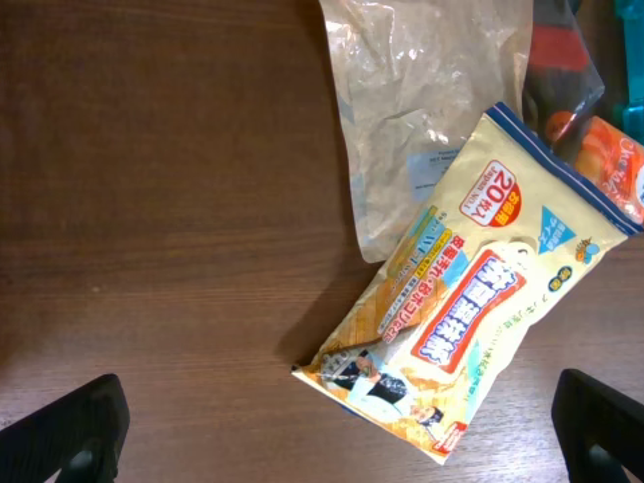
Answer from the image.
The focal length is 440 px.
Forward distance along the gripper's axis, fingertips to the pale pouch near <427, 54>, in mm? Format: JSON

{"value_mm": 239}

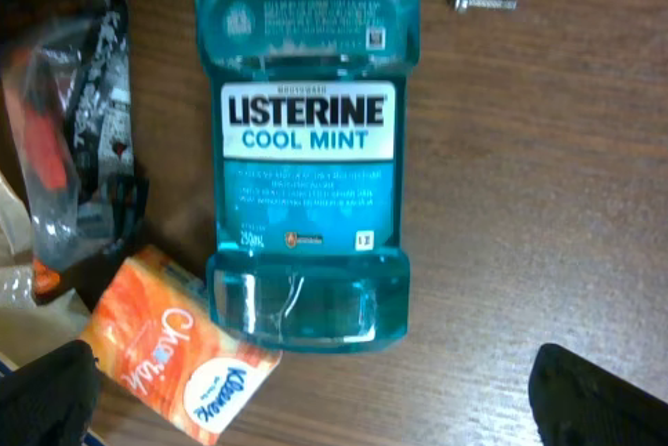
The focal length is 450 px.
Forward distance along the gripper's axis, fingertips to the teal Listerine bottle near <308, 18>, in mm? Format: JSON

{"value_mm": 72}

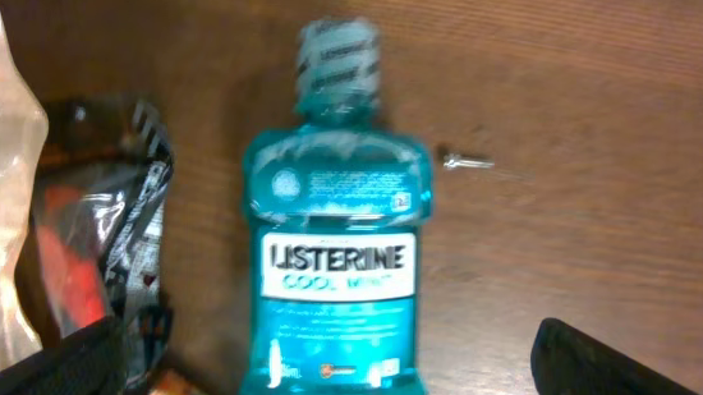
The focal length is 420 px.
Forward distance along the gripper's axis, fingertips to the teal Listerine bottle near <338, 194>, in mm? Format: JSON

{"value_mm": 64}

